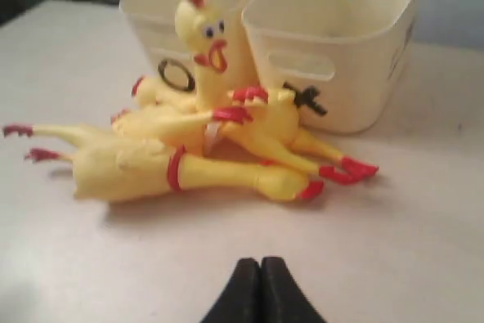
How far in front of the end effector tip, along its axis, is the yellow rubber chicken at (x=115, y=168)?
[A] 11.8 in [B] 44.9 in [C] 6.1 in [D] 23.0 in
[A] 11.8 in
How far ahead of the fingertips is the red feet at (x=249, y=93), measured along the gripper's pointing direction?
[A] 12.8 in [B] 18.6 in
[A] 12.8 in
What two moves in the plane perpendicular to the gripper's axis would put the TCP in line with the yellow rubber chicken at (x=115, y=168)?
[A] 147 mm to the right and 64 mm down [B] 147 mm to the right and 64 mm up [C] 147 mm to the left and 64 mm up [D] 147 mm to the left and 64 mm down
[D] 147 mm to the left and 64 mm down
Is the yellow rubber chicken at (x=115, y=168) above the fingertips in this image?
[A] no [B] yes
[B] yes
